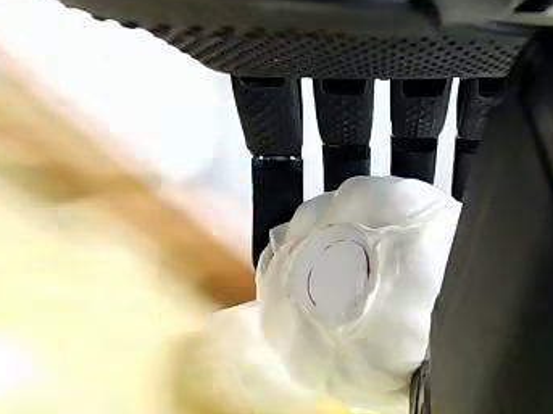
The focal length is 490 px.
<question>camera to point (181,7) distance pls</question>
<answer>6.9cm</answer>
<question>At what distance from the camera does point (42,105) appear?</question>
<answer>27.5cm</answer>
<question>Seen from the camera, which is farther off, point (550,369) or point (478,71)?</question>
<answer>point (478,71)</answer>
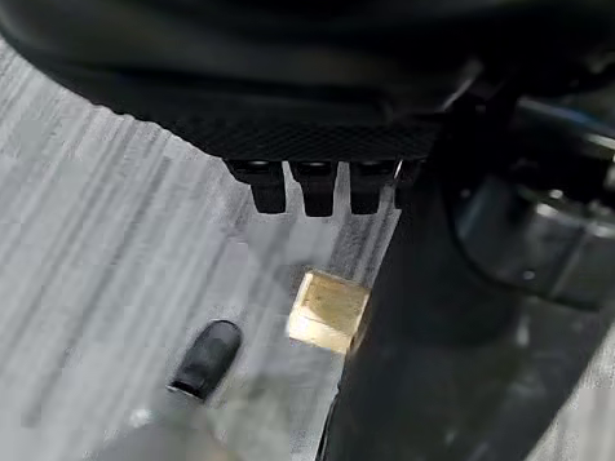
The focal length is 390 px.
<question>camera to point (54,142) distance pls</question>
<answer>69.9cm</answer>
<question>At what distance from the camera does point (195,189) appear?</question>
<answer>69.0cm</answer>
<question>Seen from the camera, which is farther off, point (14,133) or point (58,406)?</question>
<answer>point (14,133)</answer>
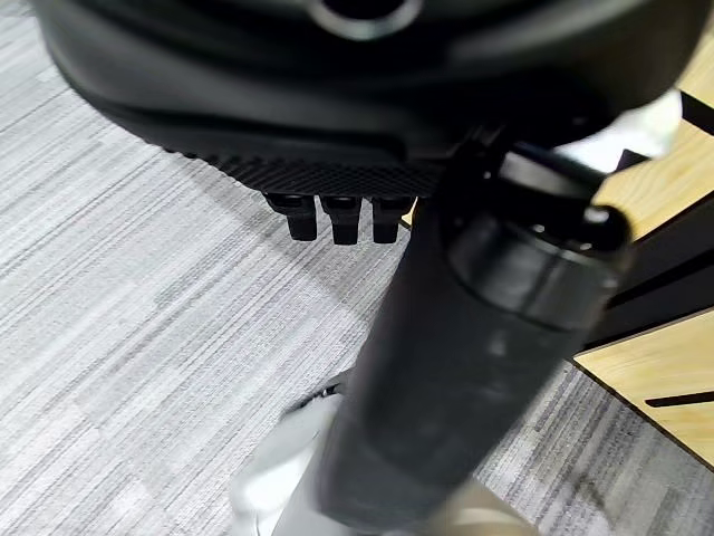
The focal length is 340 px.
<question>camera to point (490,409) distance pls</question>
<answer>6.4cm</answer>
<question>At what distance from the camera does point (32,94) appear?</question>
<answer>88.9cm</answer>
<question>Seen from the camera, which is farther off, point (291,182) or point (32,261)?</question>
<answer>point (32,261)</answer>
